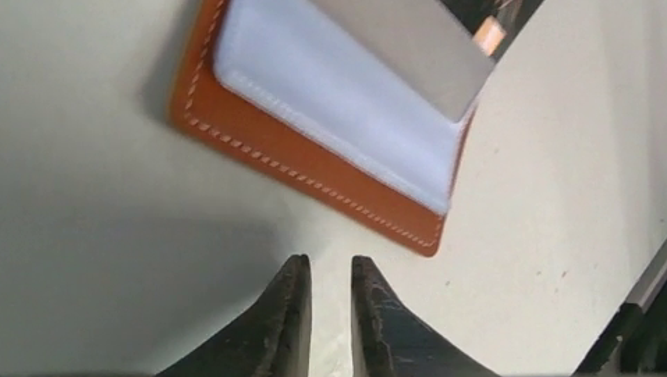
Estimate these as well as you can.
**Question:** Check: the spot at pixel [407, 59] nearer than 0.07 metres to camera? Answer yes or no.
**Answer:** no

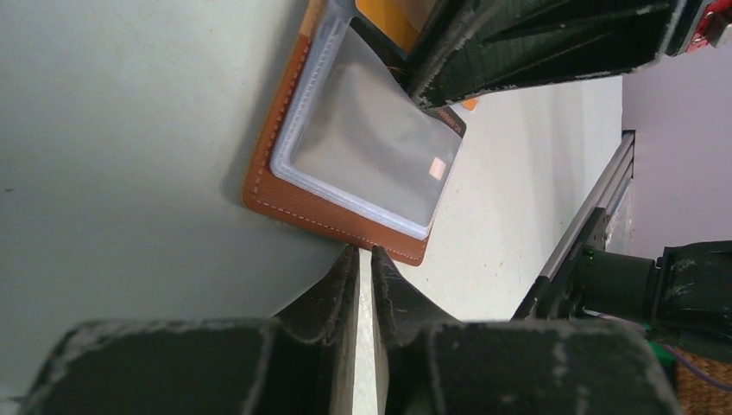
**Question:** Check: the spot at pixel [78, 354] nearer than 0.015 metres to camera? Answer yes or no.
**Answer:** no

